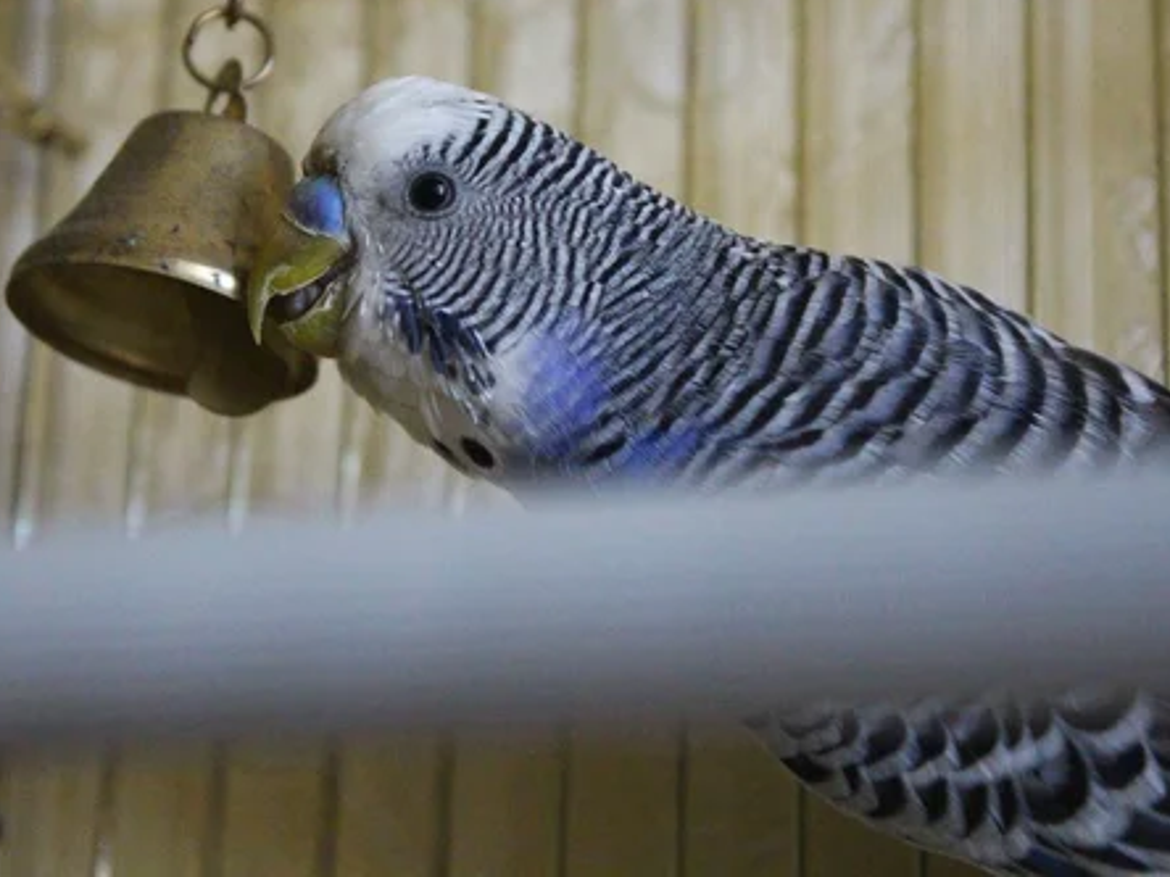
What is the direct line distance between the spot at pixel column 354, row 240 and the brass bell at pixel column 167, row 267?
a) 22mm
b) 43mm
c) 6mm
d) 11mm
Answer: a
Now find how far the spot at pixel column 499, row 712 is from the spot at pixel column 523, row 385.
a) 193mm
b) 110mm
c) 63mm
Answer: b
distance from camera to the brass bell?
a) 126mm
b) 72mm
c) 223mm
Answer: c
